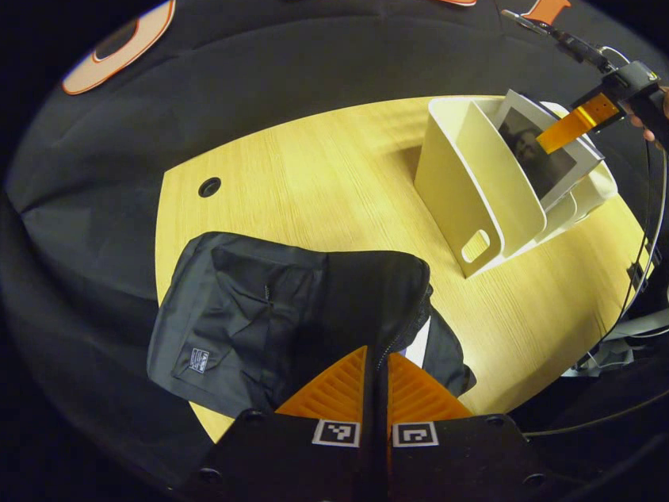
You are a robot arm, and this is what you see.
checking depth order, the point at x=338, y=436 or the point at x=313, y=401 nearer the camera?

point at x=338, y=436

How far from the camera would you say the point at x=201, y=110 is (cm)? Leave out the unit.

39.1

Based on this photo, what's the distance between the point at x=338, y=436 and the point at x=432, y=432 (cm)? Leave out the unit.

3.1

Would the point at x=432, y=432 be more than 3.7 centimetres from the camera in this shot? Reply YES or NO.

YES

How far from the camera would you say the point at x=440, y=432 is (cm)? Leave out the unit.

5.7

which is deeper the point at x=250, y=354 or the point at x=198, y=230

point at x=198, y=230

What's the spatial distance between the point at x=313, y=401 and the point at x=201, y=110 (cm)? Leave out the unit.

56.6

